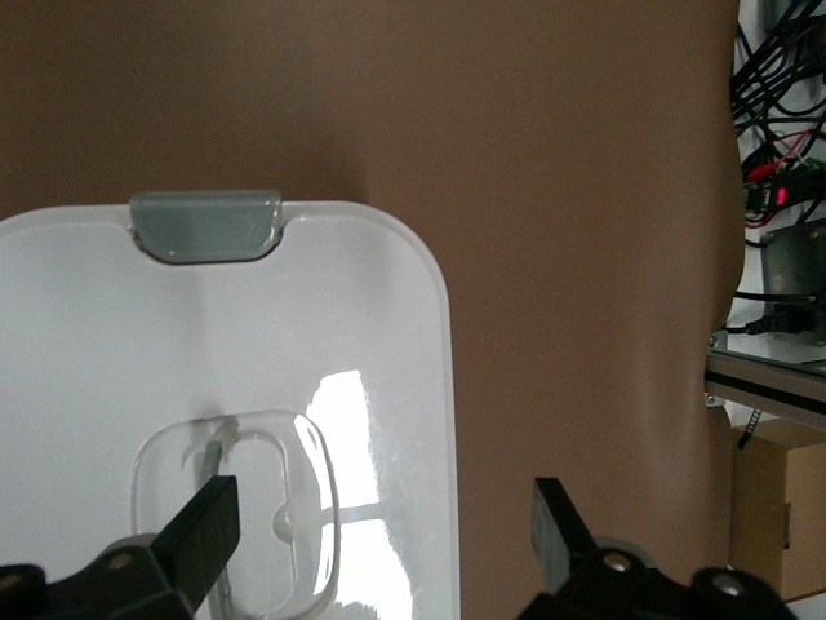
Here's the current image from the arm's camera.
Seen from my wrist camera, is the handle at (x=207, y=227) above or below my line, and how far? [cm] A rough figure will do.
up 10 cm
Looking at the image, does the handle at (x=207, y=227) sit to the right of the end effector? (Y/N)
N
gripper pushed 10 cm where it points... still short of the handle at (x=207, y=227)? (Y/N)
N
